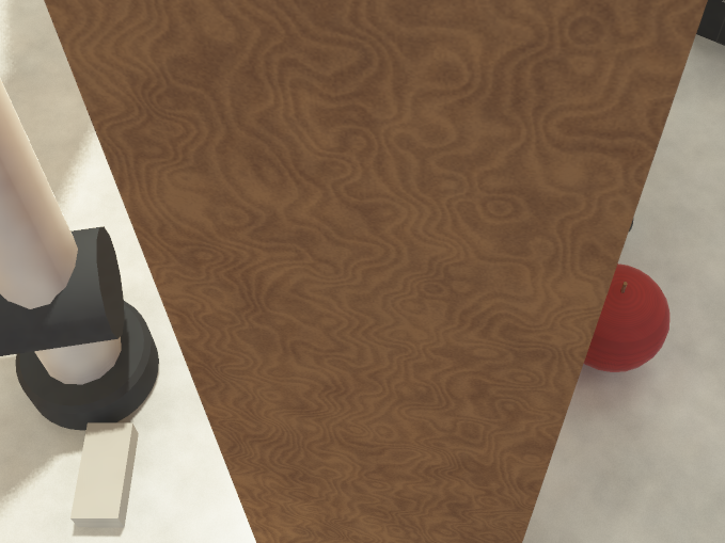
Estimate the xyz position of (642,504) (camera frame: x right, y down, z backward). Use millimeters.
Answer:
(180, 150, -641)

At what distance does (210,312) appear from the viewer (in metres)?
0.365

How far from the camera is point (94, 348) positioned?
63.7 centimetres

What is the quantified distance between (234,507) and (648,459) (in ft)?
0.902

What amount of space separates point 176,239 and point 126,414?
15.04 inches

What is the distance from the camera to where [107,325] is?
0.591m

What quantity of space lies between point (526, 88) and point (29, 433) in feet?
1.777

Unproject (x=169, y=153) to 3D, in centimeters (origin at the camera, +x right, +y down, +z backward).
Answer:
(-5.6, -3.4, -28.7)

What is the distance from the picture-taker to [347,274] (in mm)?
324

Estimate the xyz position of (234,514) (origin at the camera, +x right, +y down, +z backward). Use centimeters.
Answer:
(-8.4, 15.9, -64.5)

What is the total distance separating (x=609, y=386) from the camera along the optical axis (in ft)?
2.253

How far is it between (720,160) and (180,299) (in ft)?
1.846

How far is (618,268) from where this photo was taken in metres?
0.664

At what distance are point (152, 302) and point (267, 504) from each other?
24.4cm

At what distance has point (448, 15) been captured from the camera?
223 mm

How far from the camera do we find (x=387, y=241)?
304 mm

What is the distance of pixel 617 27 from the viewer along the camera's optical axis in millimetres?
217
